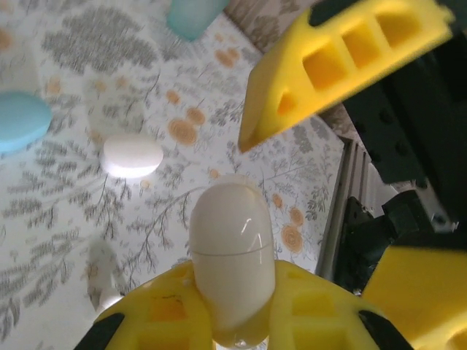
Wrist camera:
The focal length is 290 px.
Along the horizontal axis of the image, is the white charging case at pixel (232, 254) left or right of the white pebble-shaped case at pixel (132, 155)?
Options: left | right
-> right
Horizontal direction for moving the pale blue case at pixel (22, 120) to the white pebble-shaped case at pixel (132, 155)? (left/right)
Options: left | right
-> right
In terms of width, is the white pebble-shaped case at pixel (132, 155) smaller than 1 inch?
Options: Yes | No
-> No
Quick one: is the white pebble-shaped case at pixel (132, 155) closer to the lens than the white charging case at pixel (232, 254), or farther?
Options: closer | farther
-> farther
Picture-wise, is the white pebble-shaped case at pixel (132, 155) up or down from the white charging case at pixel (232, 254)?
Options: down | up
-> up
